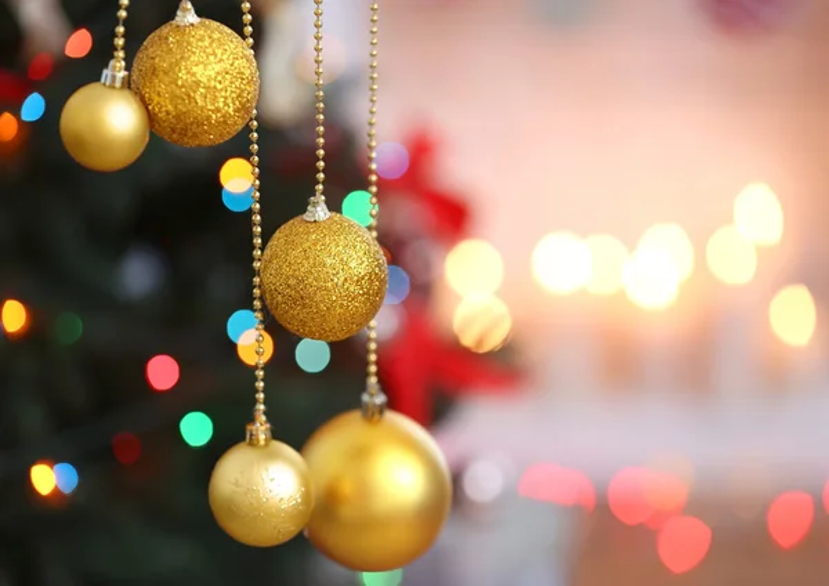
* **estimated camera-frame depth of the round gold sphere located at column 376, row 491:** 26.1 inches.
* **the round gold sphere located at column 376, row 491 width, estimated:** 3.1 inches.
